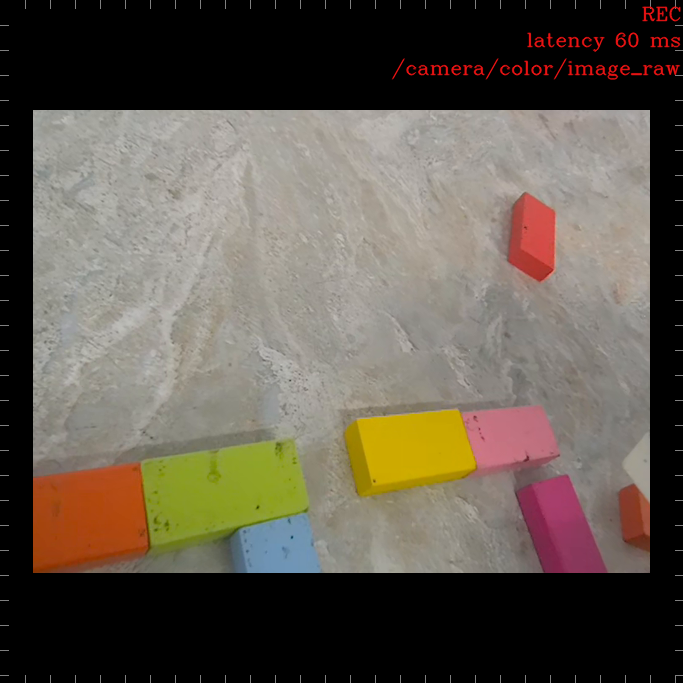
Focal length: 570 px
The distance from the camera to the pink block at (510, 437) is 28.9cm.
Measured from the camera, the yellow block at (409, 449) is 25.5cm away.
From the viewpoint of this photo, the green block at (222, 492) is 20.8cm away.
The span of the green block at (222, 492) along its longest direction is 5.7cm.
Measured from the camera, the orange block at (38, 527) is 17.7cm away.
